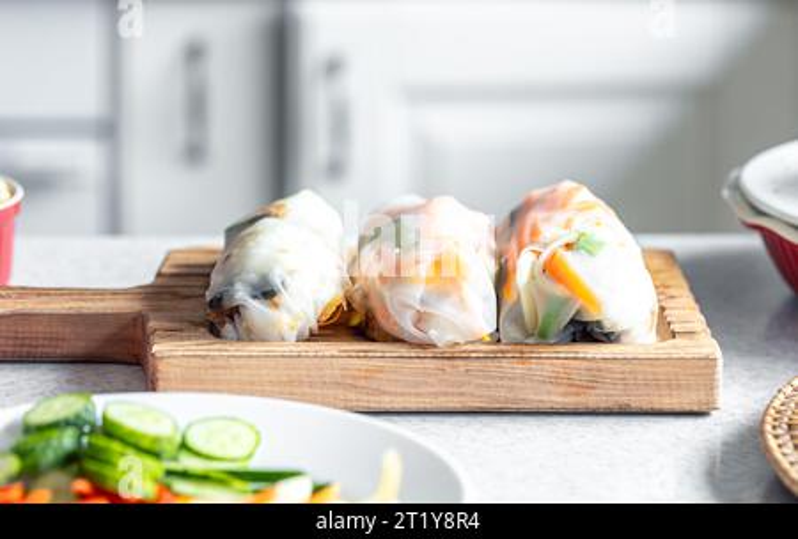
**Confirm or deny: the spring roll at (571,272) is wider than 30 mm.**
yes

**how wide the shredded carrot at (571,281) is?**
6 mm

